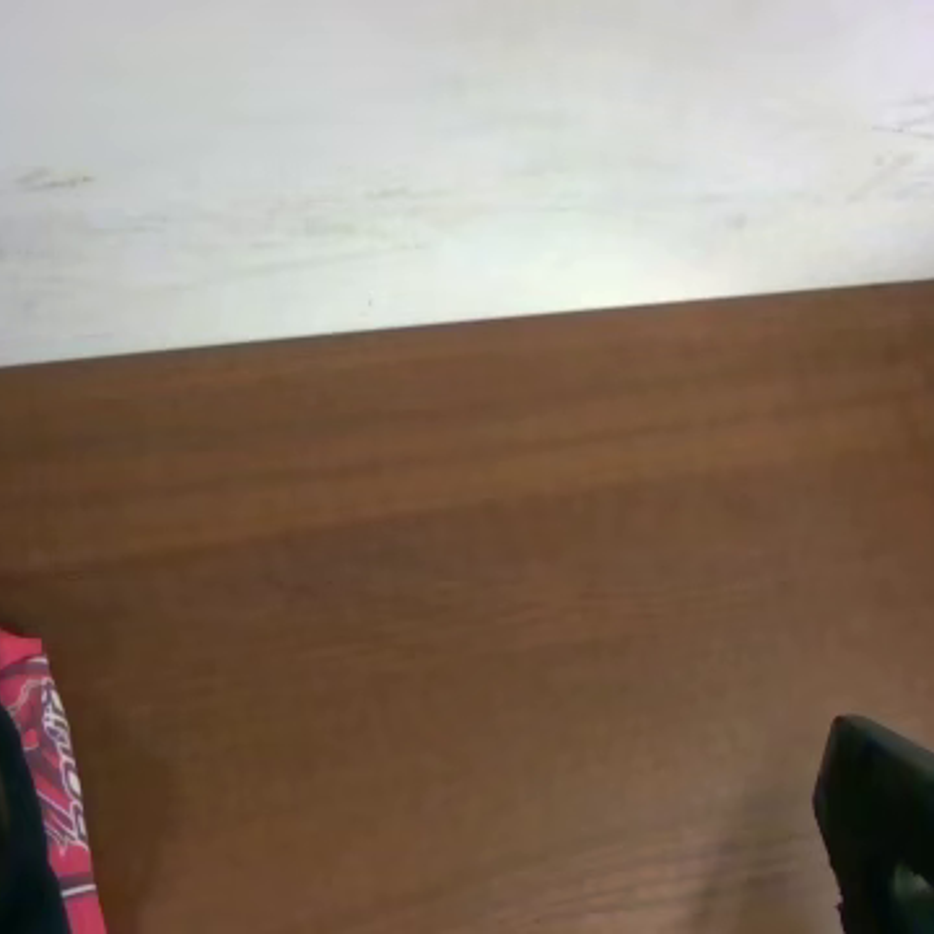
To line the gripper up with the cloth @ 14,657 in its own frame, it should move 22 cm left and 23 cm down.
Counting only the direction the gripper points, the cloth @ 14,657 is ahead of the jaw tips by 30 cm.
